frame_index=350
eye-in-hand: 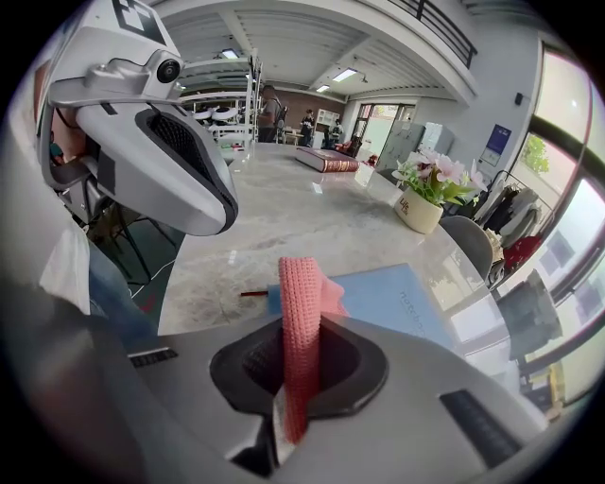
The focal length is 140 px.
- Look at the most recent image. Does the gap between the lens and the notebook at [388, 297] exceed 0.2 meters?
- nope
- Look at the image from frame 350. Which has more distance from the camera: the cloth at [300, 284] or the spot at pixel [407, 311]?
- the spot at pixel [407, 311]
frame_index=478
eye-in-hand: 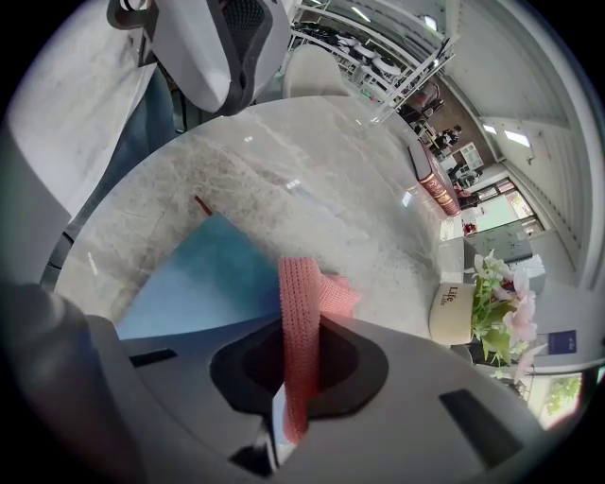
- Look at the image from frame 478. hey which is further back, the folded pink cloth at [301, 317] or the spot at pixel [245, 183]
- the spot at pixel [245, 183]
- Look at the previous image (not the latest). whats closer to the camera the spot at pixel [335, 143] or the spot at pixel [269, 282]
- the spot at pixel [269, 282]
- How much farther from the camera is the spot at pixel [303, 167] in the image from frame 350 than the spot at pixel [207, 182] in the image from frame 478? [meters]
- 0.347 meters
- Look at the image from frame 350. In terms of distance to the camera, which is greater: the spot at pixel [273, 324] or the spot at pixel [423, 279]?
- the spot at pixel [423, 279]
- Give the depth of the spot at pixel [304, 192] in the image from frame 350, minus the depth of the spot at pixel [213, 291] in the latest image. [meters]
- 0.232 meters
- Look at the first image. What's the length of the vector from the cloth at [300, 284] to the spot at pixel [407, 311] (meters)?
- around 0.156 meters
